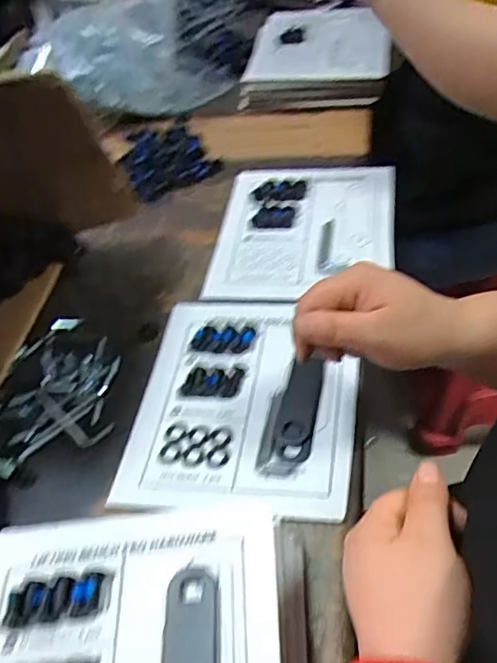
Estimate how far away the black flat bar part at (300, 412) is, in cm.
45.9
